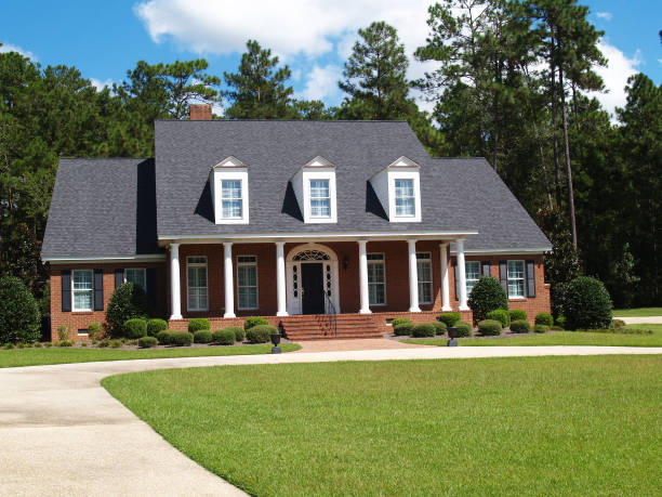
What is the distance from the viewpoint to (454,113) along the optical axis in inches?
2233

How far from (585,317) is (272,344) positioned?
13.1 m

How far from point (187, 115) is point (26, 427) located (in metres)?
46.5

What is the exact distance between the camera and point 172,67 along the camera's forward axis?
54.9 m

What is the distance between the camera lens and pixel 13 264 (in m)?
38.7

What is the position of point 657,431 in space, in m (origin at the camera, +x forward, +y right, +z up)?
(8.77, 3.90, -2.19)

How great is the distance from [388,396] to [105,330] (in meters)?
19.7

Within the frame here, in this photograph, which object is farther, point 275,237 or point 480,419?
point 275,237

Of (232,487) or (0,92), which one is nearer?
(232,487)

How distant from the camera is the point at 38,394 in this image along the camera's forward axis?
13102 millimetres

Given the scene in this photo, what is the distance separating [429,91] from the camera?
53.6 metres

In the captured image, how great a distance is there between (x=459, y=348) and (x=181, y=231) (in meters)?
11.8

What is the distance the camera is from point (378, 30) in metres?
53.6

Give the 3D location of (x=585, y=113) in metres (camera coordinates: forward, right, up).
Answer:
(59.16, 20.54, 10.90)

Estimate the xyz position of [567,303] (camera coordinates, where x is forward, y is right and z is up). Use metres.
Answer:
(30.25, 9.74, -2.27)

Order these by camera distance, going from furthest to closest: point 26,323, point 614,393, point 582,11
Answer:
point 582,11 > point 26,323 > point 614,393

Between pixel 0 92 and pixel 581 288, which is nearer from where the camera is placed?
pixel 581 288

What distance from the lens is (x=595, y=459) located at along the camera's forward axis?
746 centimetres

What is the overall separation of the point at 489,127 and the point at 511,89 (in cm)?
417

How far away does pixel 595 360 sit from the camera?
17281 millimetres

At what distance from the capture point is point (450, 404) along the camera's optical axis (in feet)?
36.3

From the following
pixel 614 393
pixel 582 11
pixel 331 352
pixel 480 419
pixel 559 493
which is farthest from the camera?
pixel 582 11

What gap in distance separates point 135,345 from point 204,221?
225 inches
